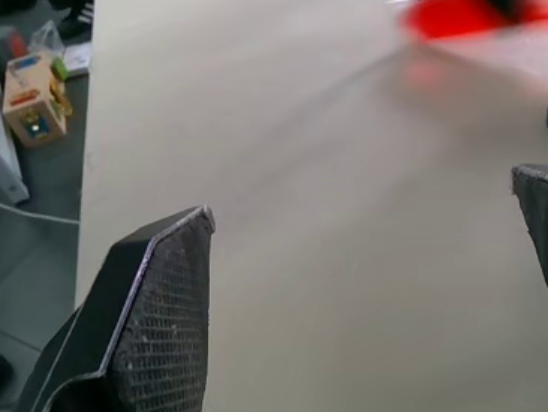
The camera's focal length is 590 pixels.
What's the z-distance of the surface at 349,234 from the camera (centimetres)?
about 24.1 centimetres
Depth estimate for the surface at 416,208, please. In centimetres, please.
about 24.5 centimetres
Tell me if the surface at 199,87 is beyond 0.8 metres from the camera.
nope
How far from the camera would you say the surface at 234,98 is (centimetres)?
about 32.3 centimetres
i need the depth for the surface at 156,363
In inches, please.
about 2.9 inches
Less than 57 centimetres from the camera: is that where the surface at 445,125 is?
yep
